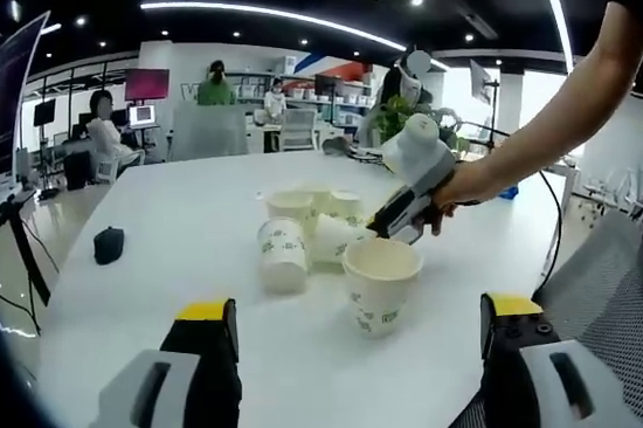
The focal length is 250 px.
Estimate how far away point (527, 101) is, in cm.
439.9
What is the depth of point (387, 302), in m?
0.208
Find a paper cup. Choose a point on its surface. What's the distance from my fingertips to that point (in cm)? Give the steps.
Where the fingertips would meet: at (353, 279), depth ≈ 12.4 cm
Paper cup: at (333, 236), depth ≈ 32.6 cm
Ahead = object depth − fingertip depth = 32.6 − 12.4 = 20.2 cm
Right of the fingertips ≈ -3.0 cm
Down from the fingertips ≈ 2.0 cm
Distance = √(ahead² + right² + down²) = √(20.2² + (-3.0)² + 2.0²) = 20.5 cm
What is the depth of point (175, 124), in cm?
105.9
